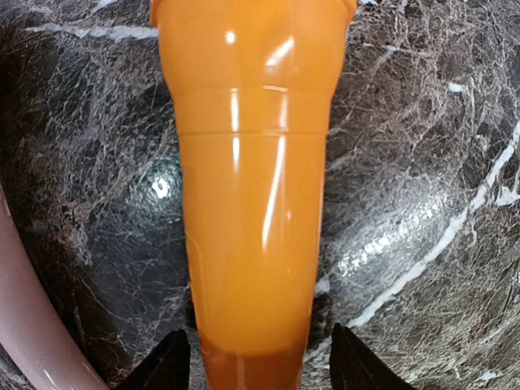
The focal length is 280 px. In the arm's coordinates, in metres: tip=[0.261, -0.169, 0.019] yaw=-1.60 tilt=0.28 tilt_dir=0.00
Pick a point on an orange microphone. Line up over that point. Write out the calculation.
Orange microphone: pixel (252, 188)
Going straight down, the gripper lands at: (260, 343)
Offset right in the picture ≈ -0.001 m
Offset up in the picture ≈ 0.060 m
Picture right, in the arm's axes = (cos(yaw), sin(yaw)) = (cos(-1.60), sin(-1.60)) = (-0.029, -1.000)
Picture up, in the arm's axes = (-sin(yaw), cos(yaw)) = (1.000, -0.029)
Move = offset right * picture right + offset up * picture up = -0.001 * (-0.029, -1.000) + 0.060 * (1.000, -0.029) = (0.060, -0.001) m
Goal = tip + move = (0.261, -0.169) + (0.060, -0.001) = (0.321, -0.170) m
Distance to move = sqrt(0.060^2 + (-0.001)^2) = 0.060 m
Lined up already (within 0.02 m)? 0.060 >= 0.02, so no
